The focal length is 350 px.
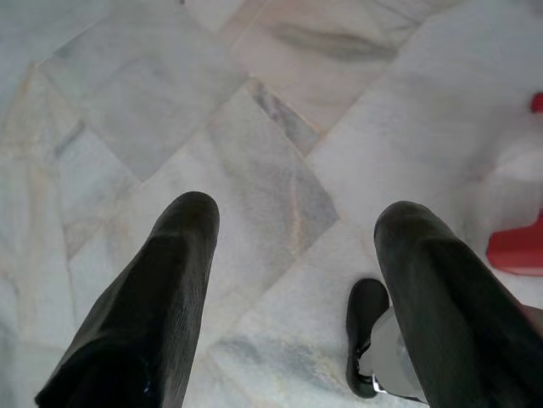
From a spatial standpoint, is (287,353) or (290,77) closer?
(287,353)

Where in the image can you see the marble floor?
(170, 102)

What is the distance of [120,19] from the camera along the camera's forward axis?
0.81m

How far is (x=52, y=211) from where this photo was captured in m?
0.72

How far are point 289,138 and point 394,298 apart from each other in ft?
1.99

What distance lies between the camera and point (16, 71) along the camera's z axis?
820 mm

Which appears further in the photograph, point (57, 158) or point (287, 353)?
point (57, 158)

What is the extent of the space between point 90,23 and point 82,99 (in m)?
0.20

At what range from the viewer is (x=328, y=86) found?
685 millimetres

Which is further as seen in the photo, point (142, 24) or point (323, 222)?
point (142, 24)

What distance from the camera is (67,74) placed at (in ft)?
2.62

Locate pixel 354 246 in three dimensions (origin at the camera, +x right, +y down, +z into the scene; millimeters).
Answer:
(148, 79, 636)

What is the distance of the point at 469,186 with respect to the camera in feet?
2.07

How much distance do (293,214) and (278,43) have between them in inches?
13.92

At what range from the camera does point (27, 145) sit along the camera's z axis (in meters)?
0.76

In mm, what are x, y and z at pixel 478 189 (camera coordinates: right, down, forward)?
(376, -24, 629)

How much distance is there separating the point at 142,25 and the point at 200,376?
77.0cm

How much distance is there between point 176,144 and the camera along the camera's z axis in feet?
2.31
